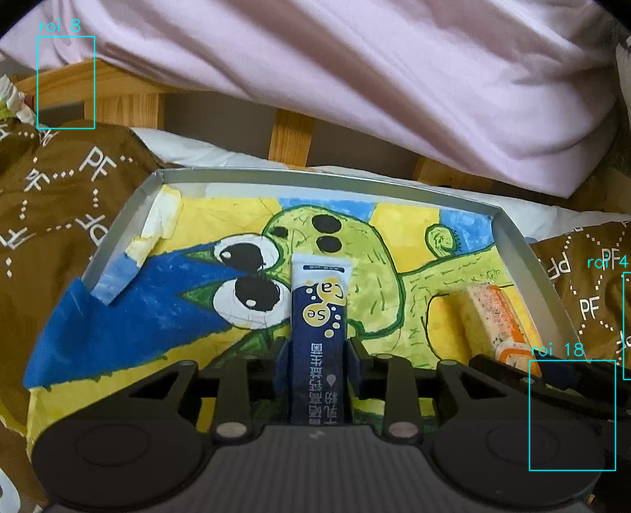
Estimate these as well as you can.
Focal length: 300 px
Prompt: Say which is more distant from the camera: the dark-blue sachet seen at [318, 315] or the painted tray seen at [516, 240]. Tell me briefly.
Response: The painted tray, it's more distant.

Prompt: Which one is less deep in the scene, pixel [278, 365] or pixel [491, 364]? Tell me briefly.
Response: Pixel [278, 365] is nearer the lens.

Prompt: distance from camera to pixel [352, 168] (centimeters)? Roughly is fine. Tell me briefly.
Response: 34 cm or so.

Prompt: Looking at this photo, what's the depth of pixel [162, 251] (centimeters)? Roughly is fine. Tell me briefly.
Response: Depth: 20 cm.

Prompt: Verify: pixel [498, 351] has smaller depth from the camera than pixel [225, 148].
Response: yes

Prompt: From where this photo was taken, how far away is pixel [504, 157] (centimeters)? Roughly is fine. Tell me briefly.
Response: Maybe 29 cm.

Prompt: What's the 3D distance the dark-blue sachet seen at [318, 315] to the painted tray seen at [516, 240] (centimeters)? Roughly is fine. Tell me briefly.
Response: Estimated: 22 cm.

